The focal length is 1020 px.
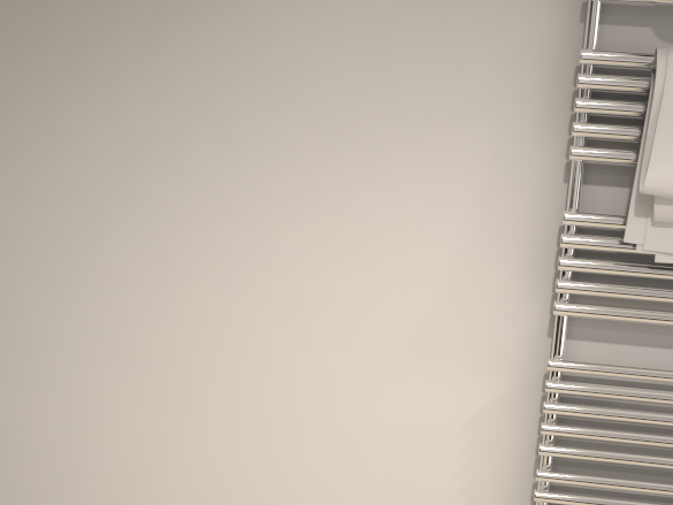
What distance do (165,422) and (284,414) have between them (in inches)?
8.1

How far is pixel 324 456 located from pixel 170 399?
0.89 feet

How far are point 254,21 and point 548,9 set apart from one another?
1.44 ft

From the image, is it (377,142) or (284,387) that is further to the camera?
(284,387)

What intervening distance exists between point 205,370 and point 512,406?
1.64 ft

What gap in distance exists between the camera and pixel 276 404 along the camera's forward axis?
1669mm

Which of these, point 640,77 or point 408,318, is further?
point 408,318

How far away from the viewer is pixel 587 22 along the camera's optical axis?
57.4 inches

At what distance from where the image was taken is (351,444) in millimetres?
1662

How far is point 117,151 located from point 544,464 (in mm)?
835

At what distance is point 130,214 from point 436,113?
0.51 meters

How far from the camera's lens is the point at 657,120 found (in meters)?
1.40

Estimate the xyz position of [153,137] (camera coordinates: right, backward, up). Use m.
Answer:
(-0.29, -1.61, 0.18)

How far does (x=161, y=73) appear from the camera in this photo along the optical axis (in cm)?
159

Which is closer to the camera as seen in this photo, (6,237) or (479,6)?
(479,6)

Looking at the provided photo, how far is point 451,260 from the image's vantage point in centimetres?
158

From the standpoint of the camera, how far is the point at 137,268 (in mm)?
1660

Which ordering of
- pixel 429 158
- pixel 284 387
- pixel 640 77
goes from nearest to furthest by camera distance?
1. pixel 640 77
2. pixel 429 158
3. pixel 284 387

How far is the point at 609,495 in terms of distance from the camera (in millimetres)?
1612

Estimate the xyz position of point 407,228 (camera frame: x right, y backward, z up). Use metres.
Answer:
(0.11, -1.58, 0.04)

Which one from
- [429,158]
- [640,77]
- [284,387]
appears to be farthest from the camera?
[284,387]

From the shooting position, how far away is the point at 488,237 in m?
1.56

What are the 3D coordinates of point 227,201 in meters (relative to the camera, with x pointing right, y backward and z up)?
(-0.17, -1.61, 0.08)
